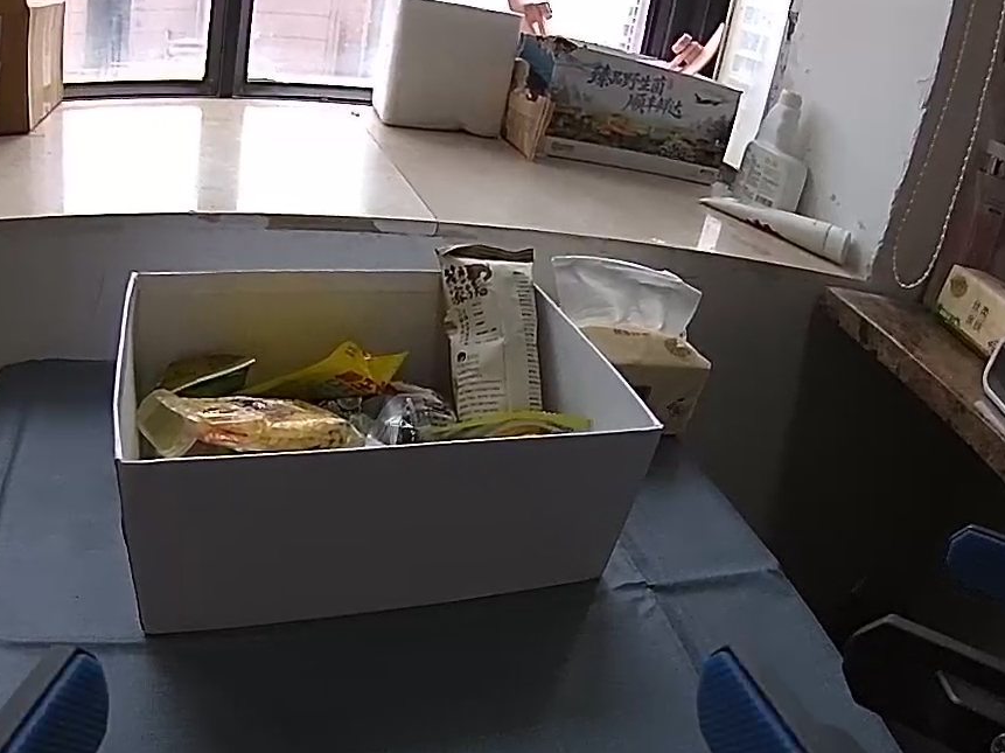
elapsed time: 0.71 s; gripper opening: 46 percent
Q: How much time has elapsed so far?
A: 0.71 s
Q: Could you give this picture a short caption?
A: Open box of packaged goods near a window
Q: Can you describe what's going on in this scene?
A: An open white box holding assorted packets sits on a blue-grey surface, with a tissue pack beside it. Behind it is a windowsill with boxes, a white bottle and a rolled tube-like item. Blue-tipped gripper fingers show at the bottom corners.
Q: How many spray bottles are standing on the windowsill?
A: There is one bottle on the windowsill.
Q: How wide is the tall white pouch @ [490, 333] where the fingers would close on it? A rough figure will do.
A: 7 centimetres
